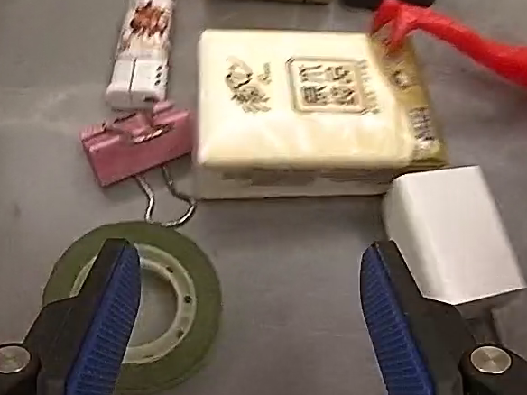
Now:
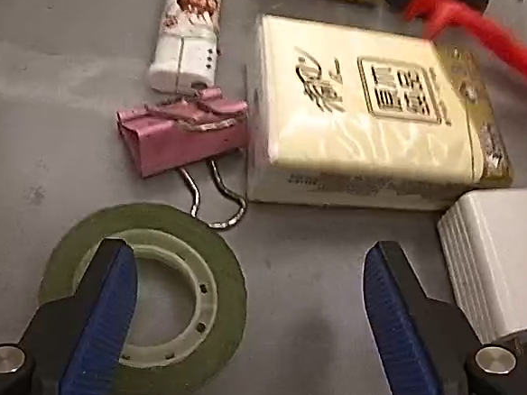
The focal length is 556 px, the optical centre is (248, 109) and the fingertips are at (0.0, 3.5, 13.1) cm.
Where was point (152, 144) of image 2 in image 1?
[103, 158]
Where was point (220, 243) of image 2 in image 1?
[188, 242]
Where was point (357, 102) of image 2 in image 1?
[285, 101]
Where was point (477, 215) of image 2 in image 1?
[413, 196]
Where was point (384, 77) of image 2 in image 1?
[313, 74]
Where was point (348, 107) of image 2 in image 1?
[276, 107]
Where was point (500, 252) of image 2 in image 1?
[438, 230]
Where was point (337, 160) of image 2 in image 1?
[264, 156]
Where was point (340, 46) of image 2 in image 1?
[271, 50]
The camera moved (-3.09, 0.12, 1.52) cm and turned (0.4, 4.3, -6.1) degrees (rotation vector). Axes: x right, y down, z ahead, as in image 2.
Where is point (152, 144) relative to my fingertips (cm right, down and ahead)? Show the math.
Same point in image 1: (103, 158)
Lens distortion: small
Without the rotation = (103, 158) rotated by (-0.4, -4.3, 6.1) degrees = (53, 145)
Disparity in x = 53 - 152 = -99 px
Pixels from centre = 53 - 248 = -195 px
Depth = (focal length * move right - pixels from centre * move ahead) / disparity = (556 * (-3.09) - (-195) * 1.52) / (-99) = (-1718.04 - (-296.4)) / (-99) = -1421.64 / (-99) = 14.4 cm
Right of the camera = (x - centre x) * depth / focal length = (152 - 248) * 14.4 / 556 = -2.5 cm
Down from the camera = (y - centre y) * depth / focal length = (144 - 109) * 14.4 / 556 = 0.9 cm
Offset = (right, down, depth) - fingertips = (-2.5, 0.9, 14.4) - (0.0, 3.5, 13.1) = (-2.5, -2.6, 1.3) cm
Would the fingertips close on that exact spot? no
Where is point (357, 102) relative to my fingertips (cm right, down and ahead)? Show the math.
Same point in image 1: (285, 101)
Lens distortion: small
Without the rotation = (285, 101) rotated by (-0.4, -4.3, 6.1) degrees = (244, 107)
Disparity in x = 244 - 357 = -113 px
Pixels from centre = 244 - 248 = -4 px
Depth = (focal length * move right - pixels from centre * move ahead) / disparity = (556 * (-3.09) - (-4) * 1.52) / (-113) = (-1718.04 - (-6.08)) / (-113) = -1711.96 / (-113) = 15.2 cm
Right of the camera = (x - centre x) * depth / focal length = (357 - 248) * 15.2 / 556 = 3.0 cm
Down from the camera = (y - centre y) * depth / focal length = (102 - 109) * 15.2 / 556 = -0.2 cm
Offset = (right, down, depth) - fingertips = (3.0, -0.2, 15.2) - (0.0, 3.5, 13.1) = (3.0, -3.7, 2.1) cm
Would the fingertips close on that exact spot? no
